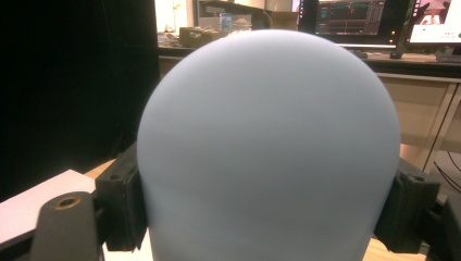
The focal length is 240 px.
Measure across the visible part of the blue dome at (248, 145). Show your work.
Actual size: about 7.5 cm
Opposite edges: (137, 145), (399, 145)
Apparent size = 399 - 137 = 262 px
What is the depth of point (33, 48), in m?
0.935
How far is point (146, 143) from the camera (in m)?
0.070
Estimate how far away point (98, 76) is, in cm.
115.2
